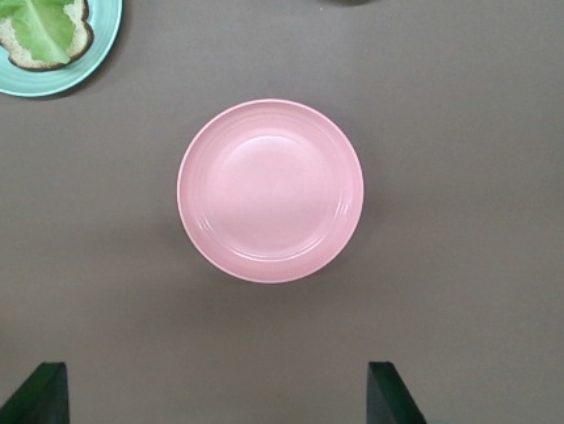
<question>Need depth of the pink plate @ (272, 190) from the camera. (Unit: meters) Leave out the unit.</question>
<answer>0.56</answer>
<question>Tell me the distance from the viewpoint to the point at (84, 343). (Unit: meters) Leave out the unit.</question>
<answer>0.59</answer>
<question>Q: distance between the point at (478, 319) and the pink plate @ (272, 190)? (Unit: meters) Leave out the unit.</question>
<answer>0.28</answer>
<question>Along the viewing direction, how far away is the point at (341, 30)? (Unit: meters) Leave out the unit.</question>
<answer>0.53</answer>
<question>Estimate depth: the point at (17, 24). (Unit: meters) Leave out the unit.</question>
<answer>0.48</answer>
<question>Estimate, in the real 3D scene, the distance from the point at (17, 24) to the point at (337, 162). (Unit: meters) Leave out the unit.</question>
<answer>0.36</answer>
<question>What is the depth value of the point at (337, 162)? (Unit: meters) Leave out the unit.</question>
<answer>0.55</answer>
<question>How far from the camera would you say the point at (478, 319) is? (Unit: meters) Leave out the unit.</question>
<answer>0.61</answer>
